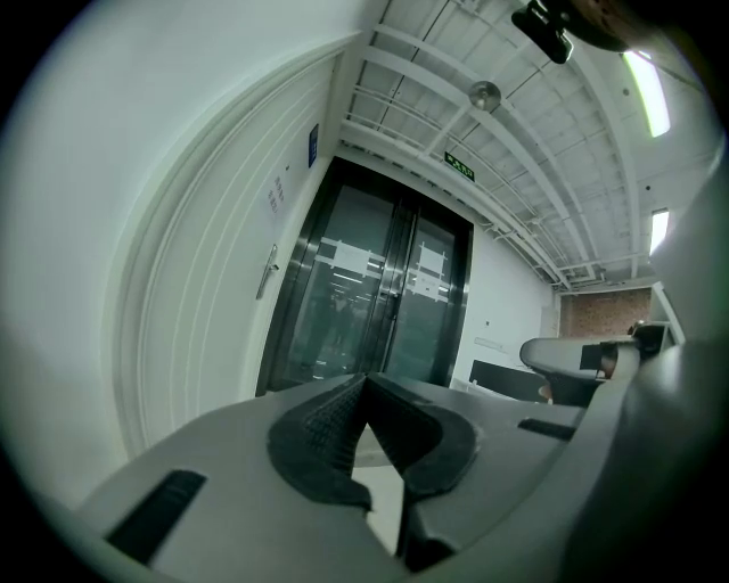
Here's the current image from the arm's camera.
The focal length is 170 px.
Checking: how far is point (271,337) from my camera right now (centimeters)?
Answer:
about 126.4 centimeters
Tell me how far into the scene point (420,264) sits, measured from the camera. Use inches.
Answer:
about 70.4 inches
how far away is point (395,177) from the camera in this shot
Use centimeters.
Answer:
about 168.2 centimeters
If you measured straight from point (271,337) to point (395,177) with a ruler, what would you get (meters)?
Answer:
about 2.015 meters
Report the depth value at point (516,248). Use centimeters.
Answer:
about 204.1 centimeters
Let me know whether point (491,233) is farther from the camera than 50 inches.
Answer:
yes
